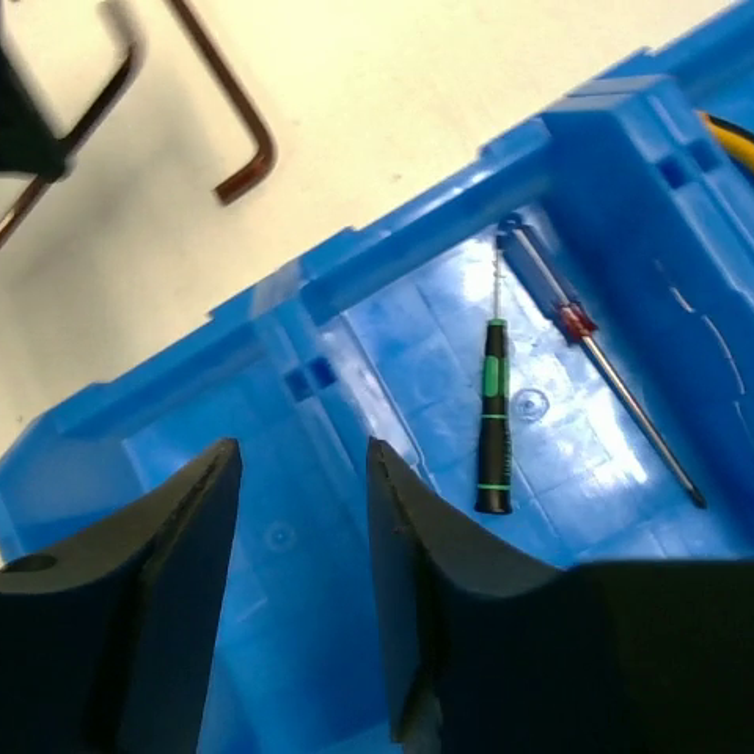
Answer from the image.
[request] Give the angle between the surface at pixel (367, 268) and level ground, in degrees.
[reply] 83
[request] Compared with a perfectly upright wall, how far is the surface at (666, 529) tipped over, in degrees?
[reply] 90
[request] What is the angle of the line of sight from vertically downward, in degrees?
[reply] 10
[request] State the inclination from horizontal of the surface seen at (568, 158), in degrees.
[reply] 89
